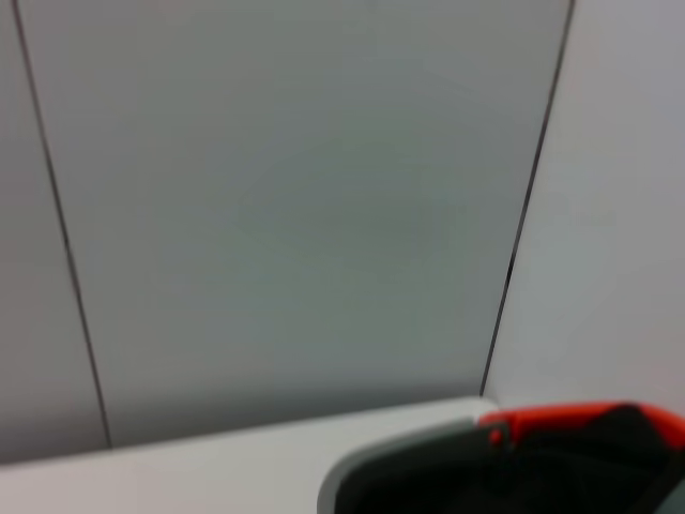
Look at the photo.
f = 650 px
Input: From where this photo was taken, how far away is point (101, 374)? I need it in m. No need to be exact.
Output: Roughly 0.58 metres from the viewpoint.
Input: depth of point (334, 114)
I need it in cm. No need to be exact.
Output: Depth: 49 centimetres.
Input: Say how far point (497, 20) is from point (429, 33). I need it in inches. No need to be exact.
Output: 2 inches or so.
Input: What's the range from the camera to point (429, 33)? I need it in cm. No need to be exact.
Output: Roughly 48 centimetres from the viewpoint.
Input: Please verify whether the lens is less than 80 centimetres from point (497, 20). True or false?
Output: True.
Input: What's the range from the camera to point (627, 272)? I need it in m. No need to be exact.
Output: It's about 0.51 metres away.
